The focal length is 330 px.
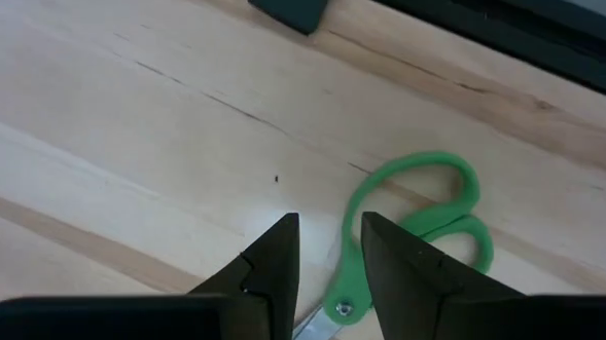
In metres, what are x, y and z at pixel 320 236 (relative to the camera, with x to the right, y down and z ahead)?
(0.007, 0.027, 0.137)

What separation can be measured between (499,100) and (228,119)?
10.0 centimetres

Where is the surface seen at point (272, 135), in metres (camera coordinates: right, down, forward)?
(-0.012, -0.014, 0.131)

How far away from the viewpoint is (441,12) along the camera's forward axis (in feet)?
0.373

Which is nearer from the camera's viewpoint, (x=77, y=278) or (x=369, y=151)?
(x=369, y=151)

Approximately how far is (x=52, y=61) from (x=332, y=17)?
11.6cm

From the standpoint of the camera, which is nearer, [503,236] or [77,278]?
[503,236]

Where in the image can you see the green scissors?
(416, 231)

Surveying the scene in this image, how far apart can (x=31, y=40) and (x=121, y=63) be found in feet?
0.134

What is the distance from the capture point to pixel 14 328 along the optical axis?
0.035 meters

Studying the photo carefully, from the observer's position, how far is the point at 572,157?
118 mm

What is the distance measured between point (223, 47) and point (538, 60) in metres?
0.112

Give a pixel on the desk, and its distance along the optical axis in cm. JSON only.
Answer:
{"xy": [127, 134], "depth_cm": 13.9}

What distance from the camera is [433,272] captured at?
6.5 cm

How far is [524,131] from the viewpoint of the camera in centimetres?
11.8

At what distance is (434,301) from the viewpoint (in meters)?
0.059

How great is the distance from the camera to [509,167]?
0.399 feet

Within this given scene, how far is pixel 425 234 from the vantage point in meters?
0.127

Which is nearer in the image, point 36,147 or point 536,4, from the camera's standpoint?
point 536,4
